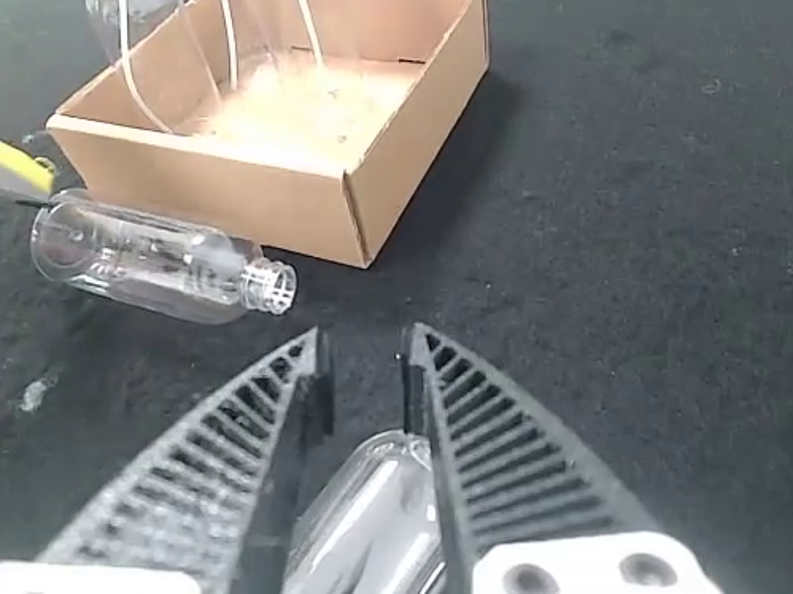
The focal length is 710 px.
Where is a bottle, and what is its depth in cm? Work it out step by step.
Pixel: (188, 272)
Edges: (32, 226), (292, 301)
Span in pixels = √((292 - 32)² + (301 - 226)²) = 271 px
Physical span ≈ 10.5 cm
Distance from the camera = focal length · physical span / span in pixels = 710 · 10.5 / 271 = 27.5 cm
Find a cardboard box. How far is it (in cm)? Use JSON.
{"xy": [329, 200], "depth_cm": 25.5}
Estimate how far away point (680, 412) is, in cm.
21.9
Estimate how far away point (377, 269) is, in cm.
27.8
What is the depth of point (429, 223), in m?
0.29
